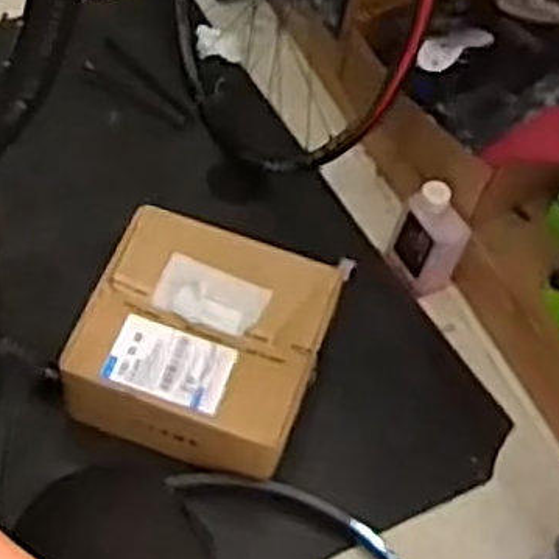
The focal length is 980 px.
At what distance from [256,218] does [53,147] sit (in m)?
0.315

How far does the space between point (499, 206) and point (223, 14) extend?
0.605m

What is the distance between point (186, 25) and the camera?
5.262ft

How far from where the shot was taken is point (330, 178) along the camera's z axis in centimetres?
150.4

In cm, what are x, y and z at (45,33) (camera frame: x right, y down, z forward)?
(-26.7, -27.9, 112.7)

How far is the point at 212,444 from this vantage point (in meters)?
1.136

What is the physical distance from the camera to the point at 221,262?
1248mm

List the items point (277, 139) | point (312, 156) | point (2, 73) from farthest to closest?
point (277, 139)
point (312, 156)
point (2, 73)

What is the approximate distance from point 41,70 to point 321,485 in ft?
2.009

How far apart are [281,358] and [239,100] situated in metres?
0.560

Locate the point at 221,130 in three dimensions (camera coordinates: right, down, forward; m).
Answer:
(-0.094, -0.234, 1.584)

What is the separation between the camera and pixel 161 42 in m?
1.694

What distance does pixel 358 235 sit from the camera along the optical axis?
144.6 centimetres

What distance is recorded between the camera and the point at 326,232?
1.446 metres

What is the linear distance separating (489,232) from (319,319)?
332 mm

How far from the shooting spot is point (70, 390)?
1.138 m

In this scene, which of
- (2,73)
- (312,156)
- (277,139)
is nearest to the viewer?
(2,73)

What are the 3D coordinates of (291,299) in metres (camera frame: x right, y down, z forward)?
(0.014, 0.026, 1.231)

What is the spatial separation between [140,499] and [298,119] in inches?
34.15

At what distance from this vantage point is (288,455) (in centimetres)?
126.6

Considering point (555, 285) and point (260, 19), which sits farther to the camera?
point (260, 19)

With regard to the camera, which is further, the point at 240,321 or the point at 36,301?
the point at 36,301

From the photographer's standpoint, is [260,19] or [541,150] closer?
[541,150]
